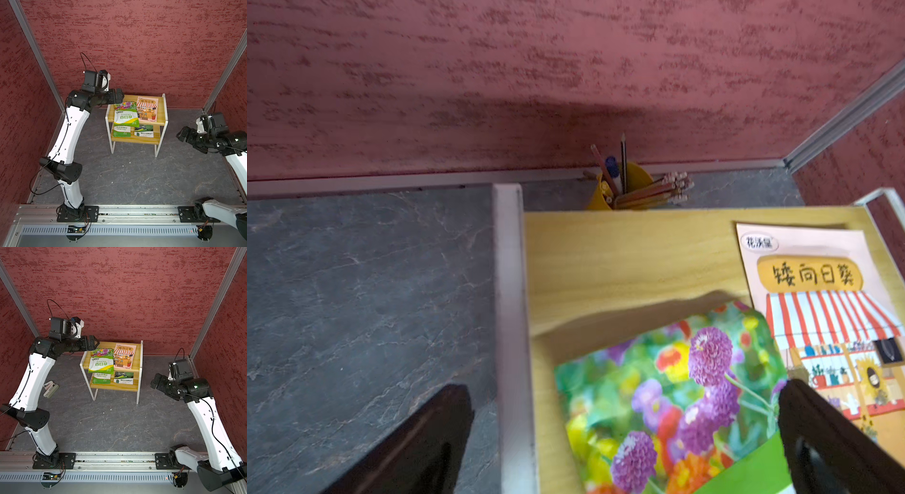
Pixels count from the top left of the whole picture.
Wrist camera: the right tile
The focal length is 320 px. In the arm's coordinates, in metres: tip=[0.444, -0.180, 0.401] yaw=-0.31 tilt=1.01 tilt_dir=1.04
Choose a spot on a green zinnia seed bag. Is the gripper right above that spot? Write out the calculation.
Green zinnia seed bag: pixel (669, 406)
Going straight down, the gripper lands at: (587, 399)
Offset right in the image ≈ 0.039 m
Offset up in the image ≈ -0.002 m
Image right, in the arm's axes = (cos(yaw), sin(yaw)) = (cos(-0.31), sin(-0.31)) = (0.952, -0.305)
Image up, in the arm's axes = (-sin(yaw), cos(yaw)) = (0.305, 0.952)
Move = offset right × image right + offset up × image up = 0.039 × (0.952, -0.305) + (-0.002) × (0.305, 0.952) = (0.037, -0.014) m
Target = tip + move = (0.444, -0.180) + (0.037, -0.014) = (0.481, -0.194) m
Distance to move = √(0.037² + (-0.014)²) = 0.040 m
Lined up (within 0.02 m)? 0.040 ≥ 0.02, so no
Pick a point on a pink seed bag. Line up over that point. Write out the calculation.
Pink seed bag: pixel (828, 322)
Going straight down, the gripper lands at: (587, 399)
Offset right in the image ≈ 0.151 m
Offset up in the image ≈ 0.040 m
Image right, in the arm's axes = (cos(yaw), sin(yaw)) = (cos(-0.31), sin(-0.31)) = (0.952, -0.305)
Image up, in the arm's axes = (-sin(yaw), cos(yaw)) = (0.305, 0.952)
Move = offset right × image right + offset up × image up = 0.151 × (0.952, -0.305) + 0.040 × (0.305, 0.952) = (0.156, -0.008) m
Target = tip + move = (0.444, -0.180) + (0.156, -0.008) = (0.600, -0.188) m
Distance to move = √(0.156² + (-0.008)²) = 0.156 m
Lined up before the move (within 0.02 m)? 0.156 ≥ 0.02, so no
